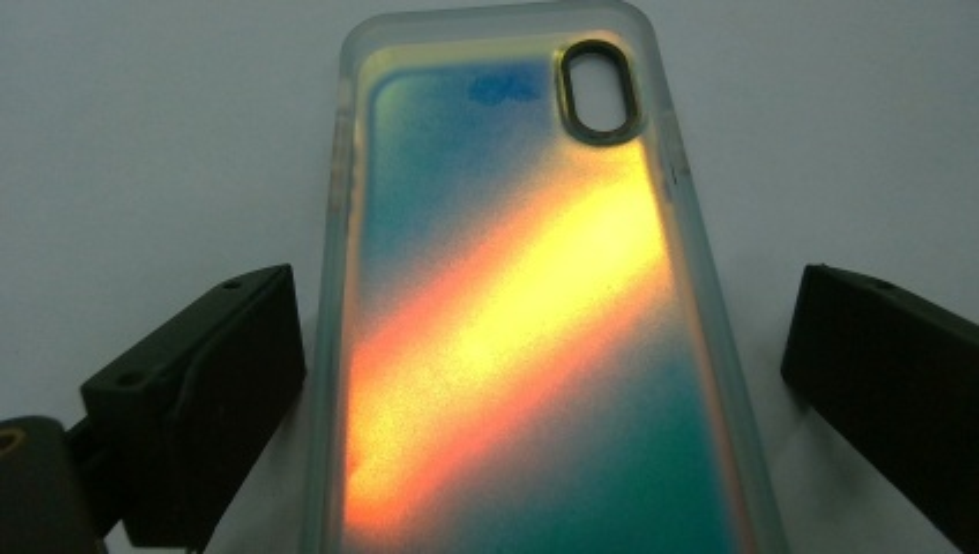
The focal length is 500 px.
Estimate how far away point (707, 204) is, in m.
0.11
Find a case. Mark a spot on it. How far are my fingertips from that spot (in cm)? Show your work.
Where the fingertips would meet: pixel (534, 286), depth ≈ 11.2 cm
Case: pixel (520, 322), depth ≈ 10.0 cm
Forward = object depth - fingertip depth = 10.0 - 11.2 = -1.2 cm
Right of the fingertips ≈ -0.4 cm
Down from the fingertips ≈ 0.7 cm
Straight-line distance = sqrt(forward^2 + right^2 + down^2) = sqrt((-1.2)^2 + (-0.4)^2 + 0.7^2) = 1.4 cm
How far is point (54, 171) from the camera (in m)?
0.12
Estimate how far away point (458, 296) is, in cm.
10.2
